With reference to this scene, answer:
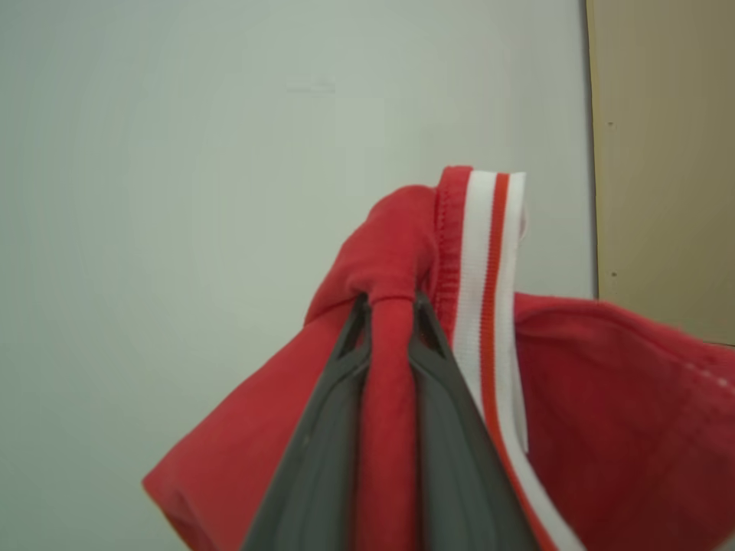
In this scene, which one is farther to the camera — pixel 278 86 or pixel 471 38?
pixel 471 38

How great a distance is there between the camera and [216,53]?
418mm

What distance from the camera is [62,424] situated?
385 millimetres

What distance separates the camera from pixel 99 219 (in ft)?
1.28

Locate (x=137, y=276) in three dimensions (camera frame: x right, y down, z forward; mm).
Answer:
(-250, 1, 411)

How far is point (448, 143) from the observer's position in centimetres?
55.5

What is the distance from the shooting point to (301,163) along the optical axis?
467mm

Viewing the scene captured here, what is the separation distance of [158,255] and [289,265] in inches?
5.77

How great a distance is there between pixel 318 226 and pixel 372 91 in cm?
20.0

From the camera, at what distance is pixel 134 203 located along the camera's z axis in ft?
1.31

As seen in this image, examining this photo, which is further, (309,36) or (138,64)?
(309,36)

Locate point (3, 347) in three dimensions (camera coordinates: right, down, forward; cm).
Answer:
(-35.3, 7.0, 35.9)

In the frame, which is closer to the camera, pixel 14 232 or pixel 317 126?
pixel 14 232

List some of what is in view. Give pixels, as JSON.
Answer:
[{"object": "striped band", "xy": [488, 252]}]

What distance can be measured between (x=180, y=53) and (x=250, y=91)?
81 mm

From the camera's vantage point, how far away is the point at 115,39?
38.2 cm

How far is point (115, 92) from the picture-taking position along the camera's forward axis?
0.39 metres

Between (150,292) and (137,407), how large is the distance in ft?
0.42
